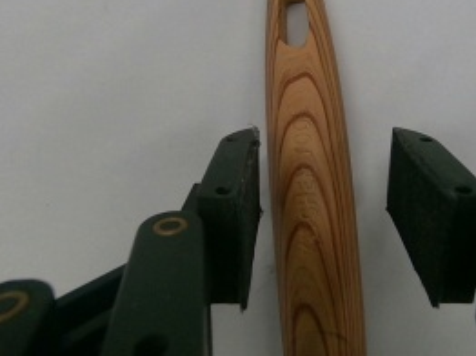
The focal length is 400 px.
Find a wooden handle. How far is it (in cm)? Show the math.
Location: (311, 187)
Edges: (269, 166), (348, 160)
Size in pixels = √((348 - 269)² + (166 - 160)²) = 79 px
Physical size ≈ 1.9 cm
Distance = focal length · physical size / size in pixels = 400 · 1.9 / 79 = 9.6 cm
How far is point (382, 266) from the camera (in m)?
0.117
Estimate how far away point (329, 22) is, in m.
0.130
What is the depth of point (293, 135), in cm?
9.4
